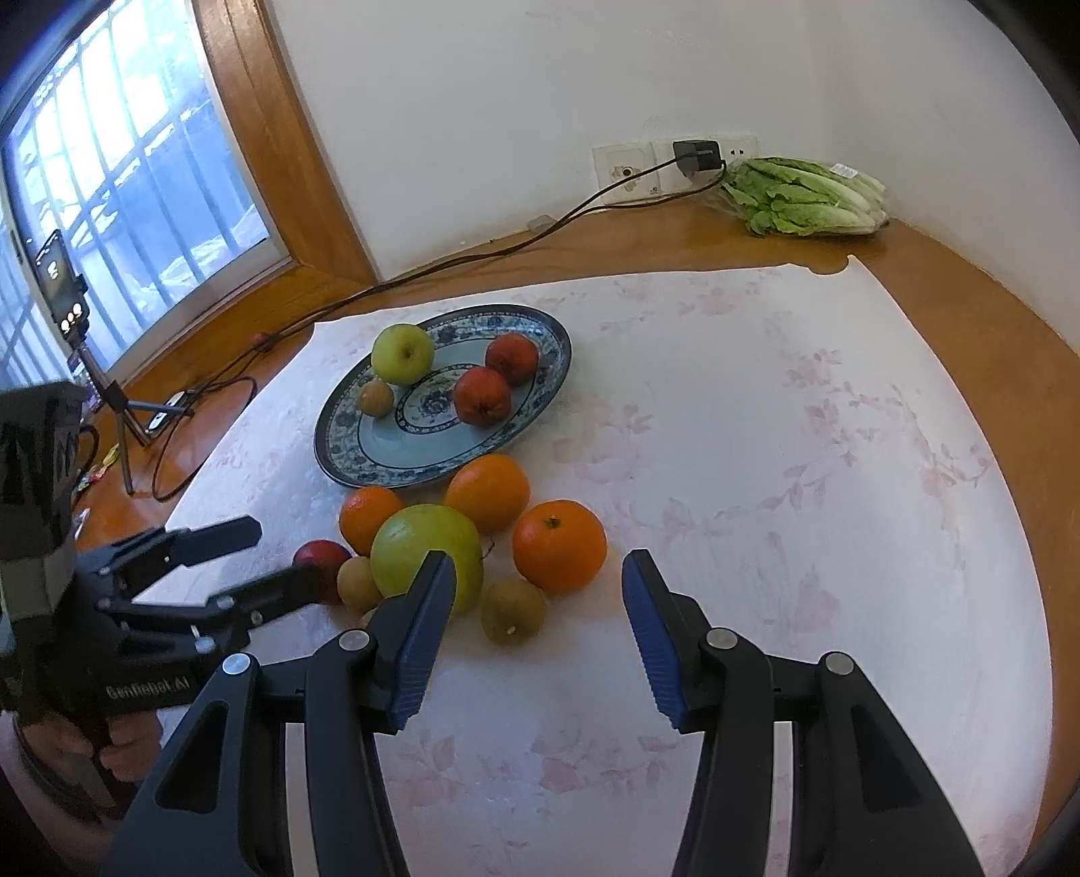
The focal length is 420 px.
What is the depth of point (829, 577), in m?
0.128
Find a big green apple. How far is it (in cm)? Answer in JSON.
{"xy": [403, 354], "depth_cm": 25.5}
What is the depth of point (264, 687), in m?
0.061
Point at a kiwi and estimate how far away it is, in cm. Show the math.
Location: (511, 607)
Edges: (480, 613), (546, 613)
Size in the image = 546 - 480 = 66 px
Actual size ~ 2.4 cm
Distance from the camera = focal length * actual size / size in the image = 420 * 2.4 / 66 = 15.3 cm
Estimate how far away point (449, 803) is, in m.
0.108
